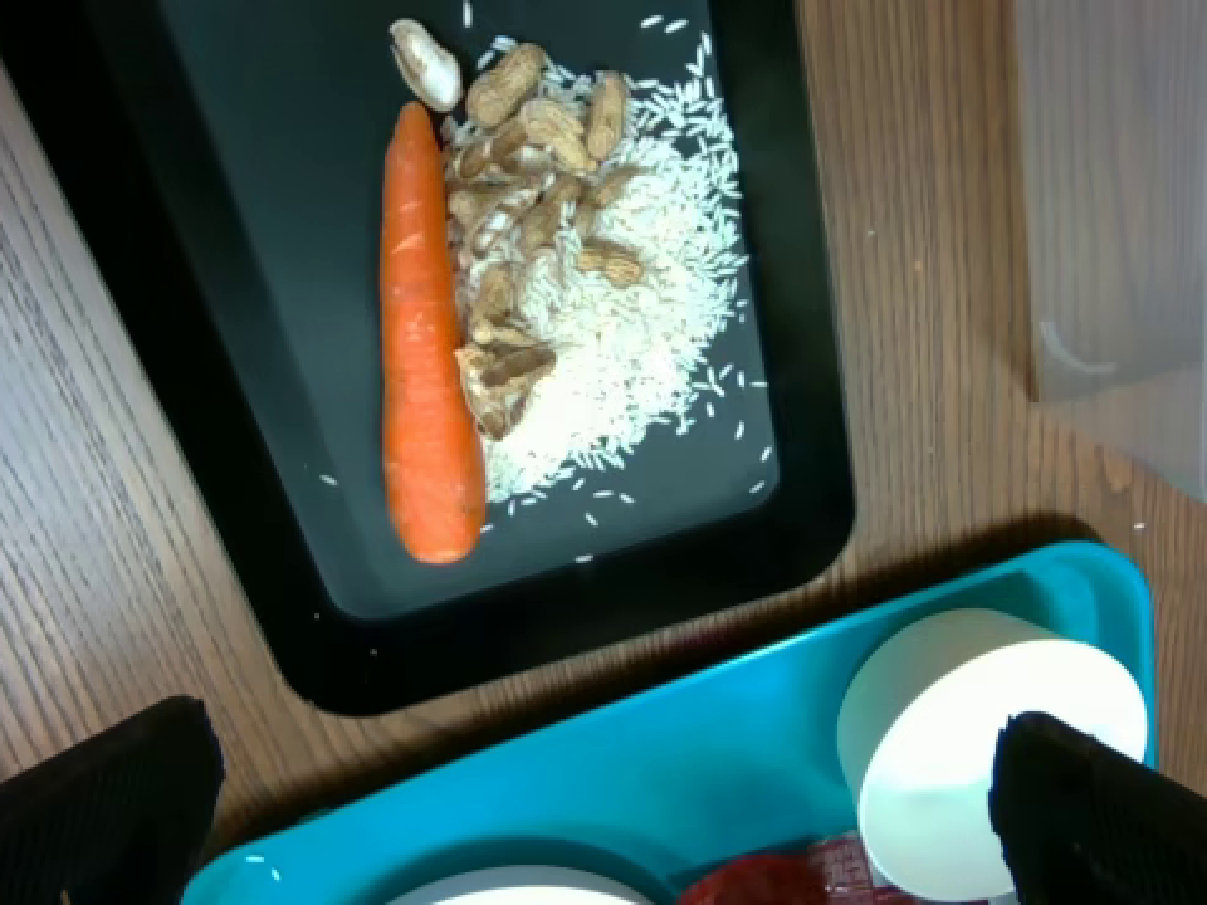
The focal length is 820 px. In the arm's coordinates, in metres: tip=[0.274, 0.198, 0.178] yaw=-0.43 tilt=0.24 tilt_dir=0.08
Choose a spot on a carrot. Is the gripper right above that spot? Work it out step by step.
Carrot: at (431, 436)
Where the gripper would land: (491, 392)
Error right in the picture ≈ -0.019 m
Error up in the picture ≈ -0.012 m
Picture right, in the arm's axes = (cos(yaw), sin(yaw)) = (cos(-0.43), sin(-0.43)) = (0.909, -0.417)
Picture up, in the arm's axes = (-sin(yaw), cos(yaw)) = (0.417, 0.909)
Move = error right * picture right + error up * picture up = -0.019 * (0.909, -0.417) + (-0.012) * (0.417, 0.909) = (-0.022, -0.003) m
New position = tip + move = (0.274, 0.198) + (-0.022, -0.003) = (0.252, 0.195) m
Distance to move = sqrt((-0.022)^2 + (-0.003)^2) = 0.022 m
Lined up (within 0.02 m)? 0.022 >= 0.02, so no
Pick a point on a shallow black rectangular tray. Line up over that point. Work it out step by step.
Shallow black rectangular tray: at (230, 224)
Where the gripper would land: (491, 392)
Error right in the picture ≈ -0.072 m
Error up in the picture ≈ 0.047 m
Picture right, in the arm's axes = (cos(yaw), sin(yaw)) = (cos(-0.43), sin(-0.43)) = (0.909, -0.417)
Picture up, in the arm's axes = (-sin(yaw), cos(yaw)) = (0.417, 0.909)
Move = error right * picture right + error up * picture up = -0.072 * (0.909, -0.417) + 0.047 * (0.417, 0.909) = (-0.046, 0.073) m
New position = tip + move = (0.274, 0.198) + (-0.046, 0.073) = (0.228, 0.271) m
Distance to move = sqrt((-0.046)^2 + 0.073^2) = 0.086 m
Lined up to begin with (within 0.02 m)? 0.086 >= 0.02, so no
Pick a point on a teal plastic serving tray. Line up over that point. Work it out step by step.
Teal plastic serving tray: at (675, 780)
Where the gripper would land: (491, 392)
Error right in the picture ≈ 0.071 m
Error up in the picture ≈ -0.177 m
Picture right, in the arm's axes = (cos(yaw), sin(yaw)) = (cos(-0.43), sin(-0.43)) = (0.909, -0.417)
Picture up, in the arm's axes = (-sin(yaw), cos(yaw)) = (0.417, 0.909)
Move = error right * picture right + error up * picture up = 0.071 * (0.909, -0.417) + (-0.177) * (0.417, 0.909) = (-0.009, -0.191) m
New position = tip + move = (0.274, 0.198) + (-0.009, -0.191) = (0.265, 0.007) m
Distance to move = sqrt((-0.009)^2 + (-0.191)^2) = 0.191 m
Lined up to begin with (within 0.02 m)? 0.191 >= 0.02, so no
